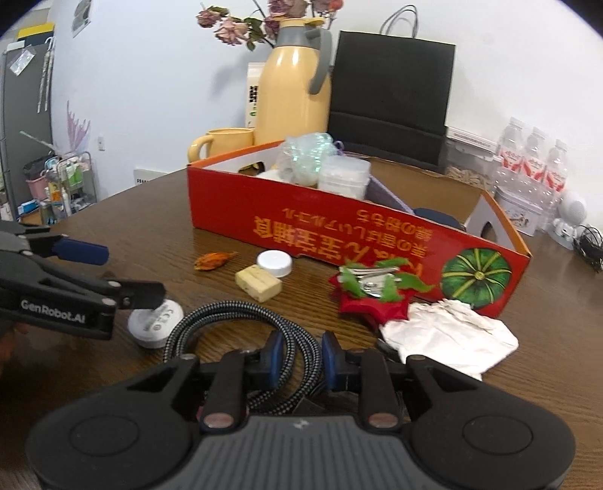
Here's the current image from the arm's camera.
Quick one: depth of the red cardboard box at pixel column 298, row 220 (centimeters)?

23.7 cm

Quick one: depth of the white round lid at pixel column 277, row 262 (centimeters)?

23.7 cm

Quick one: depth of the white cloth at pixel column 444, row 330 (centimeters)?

17.3 cm

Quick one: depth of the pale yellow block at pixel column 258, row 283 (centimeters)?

20.9 cm

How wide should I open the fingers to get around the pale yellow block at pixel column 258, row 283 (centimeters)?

2.3 cm

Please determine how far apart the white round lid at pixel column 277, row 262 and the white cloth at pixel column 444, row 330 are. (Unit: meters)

0.144 m

